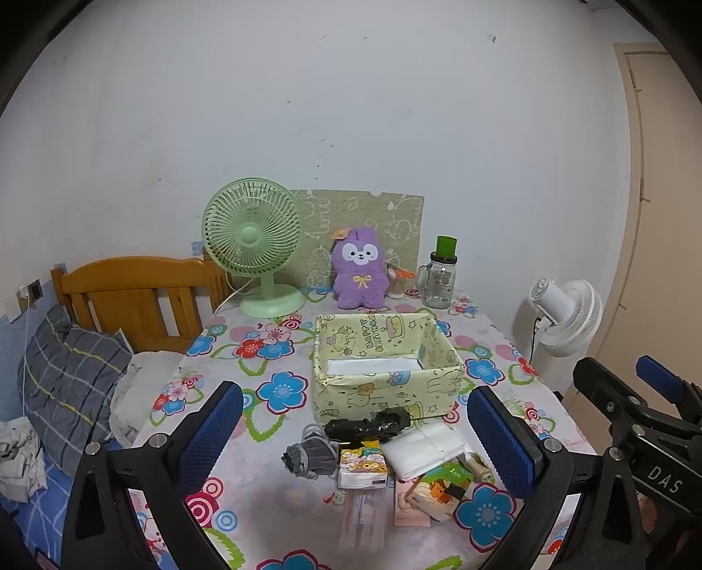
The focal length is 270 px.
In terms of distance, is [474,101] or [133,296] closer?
[474,101]

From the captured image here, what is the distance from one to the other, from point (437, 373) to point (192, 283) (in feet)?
2.43

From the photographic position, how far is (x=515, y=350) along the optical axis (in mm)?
532

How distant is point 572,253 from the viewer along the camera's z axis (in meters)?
0.82

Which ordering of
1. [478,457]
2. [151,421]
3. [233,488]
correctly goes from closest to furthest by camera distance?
1. [233,488]
2. [478,457]
3. [151,421]

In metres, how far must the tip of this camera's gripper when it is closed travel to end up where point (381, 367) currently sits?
0.35

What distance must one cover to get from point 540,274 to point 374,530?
1.01 meters

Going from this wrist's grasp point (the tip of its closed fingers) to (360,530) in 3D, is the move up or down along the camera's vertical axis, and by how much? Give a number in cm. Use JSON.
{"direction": "down", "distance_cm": 20.8}

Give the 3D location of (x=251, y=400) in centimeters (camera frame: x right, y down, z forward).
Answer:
(-16.3, 15.1, 38.8)

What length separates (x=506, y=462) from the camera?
0.07m

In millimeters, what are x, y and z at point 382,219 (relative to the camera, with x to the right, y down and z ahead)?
(83, -246, 742)

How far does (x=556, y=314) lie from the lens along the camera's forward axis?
0.71 metres

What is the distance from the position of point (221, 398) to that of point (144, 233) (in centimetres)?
89.9

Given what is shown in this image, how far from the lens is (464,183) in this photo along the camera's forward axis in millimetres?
702

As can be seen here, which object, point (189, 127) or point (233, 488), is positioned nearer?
point (233, 488)

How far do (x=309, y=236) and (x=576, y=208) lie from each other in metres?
1.02

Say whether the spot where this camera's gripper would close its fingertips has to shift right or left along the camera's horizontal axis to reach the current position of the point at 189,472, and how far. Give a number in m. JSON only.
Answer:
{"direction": "left", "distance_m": 0.049}

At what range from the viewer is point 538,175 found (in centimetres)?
68.6

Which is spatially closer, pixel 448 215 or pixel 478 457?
pixel 478 457

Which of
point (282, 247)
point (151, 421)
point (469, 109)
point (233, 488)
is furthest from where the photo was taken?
point (469, 109)

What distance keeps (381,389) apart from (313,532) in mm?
198

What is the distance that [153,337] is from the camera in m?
0.80

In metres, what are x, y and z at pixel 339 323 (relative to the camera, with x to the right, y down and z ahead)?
(-0.024, 0.029, 0.453)

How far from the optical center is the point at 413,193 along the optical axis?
2.331 feet

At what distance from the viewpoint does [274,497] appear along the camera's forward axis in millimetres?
248

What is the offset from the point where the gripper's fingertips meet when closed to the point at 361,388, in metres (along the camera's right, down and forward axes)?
(0.010, 0.067, 0.194)

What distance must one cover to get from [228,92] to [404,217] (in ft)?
2.13
